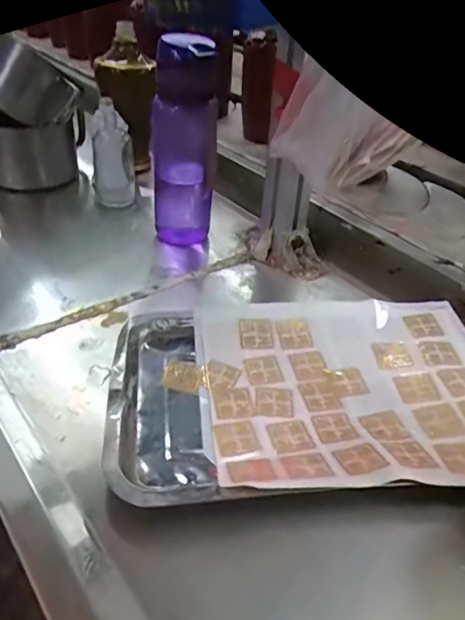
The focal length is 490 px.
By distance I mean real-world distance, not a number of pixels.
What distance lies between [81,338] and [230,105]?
25.14 inches

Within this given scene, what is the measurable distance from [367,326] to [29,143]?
1.680ft

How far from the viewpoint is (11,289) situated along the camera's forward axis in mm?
590

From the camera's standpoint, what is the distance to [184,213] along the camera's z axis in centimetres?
56.6

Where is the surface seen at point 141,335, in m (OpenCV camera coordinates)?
(-0.085, 0.024, 0.460)

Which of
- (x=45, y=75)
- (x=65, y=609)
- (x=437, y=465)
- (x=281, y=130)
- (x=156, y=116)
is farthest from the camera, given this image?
(x=45, y=75)

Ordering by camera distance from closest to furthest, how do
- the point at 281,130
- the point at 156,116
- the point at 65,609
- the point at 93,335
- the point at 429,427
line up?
the point at 65,609, the point at 429,427, the point at 281,130, the point at 93,335, the point at 156,116

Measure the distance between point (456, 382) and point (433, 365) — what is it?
26 millimetres

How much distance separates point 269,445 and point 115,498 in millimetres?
121

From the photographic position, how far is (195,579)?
11.90 inches

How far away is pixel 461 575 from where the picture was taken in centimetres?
33.2

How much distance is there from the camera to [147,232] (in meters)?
0.741

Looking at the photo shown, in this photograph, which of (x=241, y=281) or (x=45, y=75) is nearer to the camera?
(x=241, y=281)

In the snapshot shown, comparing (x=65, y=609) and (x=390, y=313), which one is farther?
(x=390, y=313)

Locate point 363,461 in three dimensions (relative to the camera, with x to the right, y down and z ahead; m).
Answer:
(0.097, 0.111, 0.361)

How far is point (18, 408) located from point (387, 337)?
34.3 cm

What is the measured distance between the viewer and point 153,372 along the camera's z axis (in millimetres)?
434

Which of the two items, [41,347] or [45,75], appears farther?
[45,75]

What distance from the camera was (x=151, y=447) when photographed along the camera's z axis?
0.372m

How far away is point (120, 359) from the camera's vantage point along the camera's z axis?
16.90 inches

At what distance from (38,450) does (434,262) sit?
0.440m

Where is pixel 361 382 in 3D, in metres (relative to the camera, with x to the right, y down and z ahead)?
(0.117, 0.066, 0.445)

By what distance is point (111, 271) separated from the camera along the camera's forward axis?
71.9 centimetres
